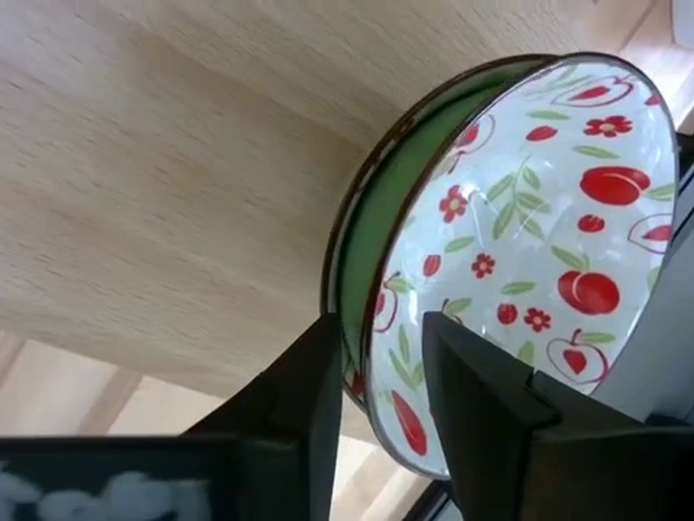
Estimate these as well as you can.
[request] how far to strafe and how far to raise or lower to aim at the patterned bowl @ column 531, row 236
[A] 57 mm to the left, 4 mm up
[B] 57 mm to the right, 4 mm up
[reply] [B]
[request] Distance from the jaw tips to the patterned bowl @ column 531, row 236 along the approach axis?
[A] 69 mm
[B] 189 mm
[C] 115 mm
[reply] [A]
